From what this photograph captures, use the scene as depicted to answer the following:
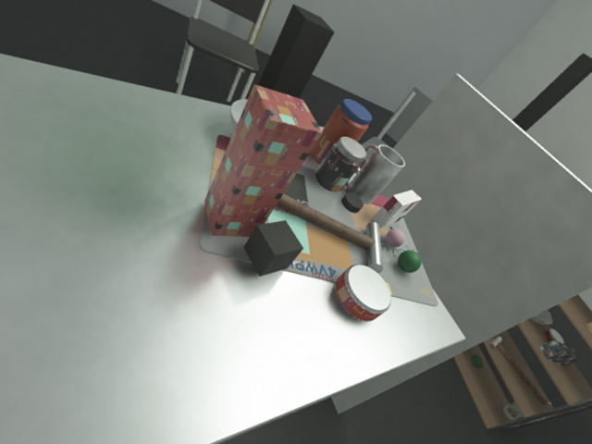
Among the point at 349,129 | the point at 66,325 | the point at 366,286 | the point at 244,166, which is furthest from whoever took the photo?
the point at 349,129

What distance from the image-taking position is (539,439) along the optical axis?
69.92 inches

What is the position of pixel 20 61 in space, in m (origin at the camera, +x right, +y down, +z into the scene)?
(-0.432, -0.252, 0.518)

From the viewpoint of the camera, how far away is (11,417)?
0.259 metres

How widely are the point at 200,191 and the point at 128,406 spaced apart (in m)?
0.307

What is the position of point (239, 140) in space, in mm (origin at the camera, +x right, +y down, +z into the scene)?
(-70, -101, 407)

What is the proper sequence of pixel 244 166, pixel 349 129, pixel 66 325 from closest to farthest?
1. pixel 66 325
2. pixel 244 166
3. pixel 349 129

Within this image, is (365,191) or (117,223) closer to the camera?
(117,223)

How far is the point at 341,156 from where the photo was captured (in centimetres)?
64.0

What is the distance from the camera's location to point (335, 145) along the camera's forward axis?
657mm

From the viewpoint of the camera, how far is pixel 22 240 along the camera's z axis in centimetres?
34.8

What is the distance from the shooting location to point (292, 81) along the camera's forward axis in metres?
2.649

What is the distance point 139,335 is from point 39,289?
0.106 meters

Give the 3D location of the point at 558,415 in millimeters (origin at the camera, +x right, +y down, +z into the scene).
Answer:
(1293, 956, 1628)

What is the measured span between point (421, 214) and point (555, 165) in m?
0.359

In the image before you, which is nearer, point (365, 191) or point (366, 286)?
point (366, 286)

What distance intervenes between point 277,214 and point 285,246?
0.421ft

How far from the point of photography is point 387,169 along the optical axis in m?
0.666

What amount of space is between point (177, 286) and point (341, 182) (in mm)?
398

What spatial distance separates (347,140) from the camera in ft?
2.162

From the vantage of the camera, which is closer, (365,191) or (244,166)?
(244,166)

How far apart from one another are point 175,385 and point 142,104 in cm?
48.5

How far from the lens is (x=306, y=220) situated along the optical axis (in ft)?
1.912
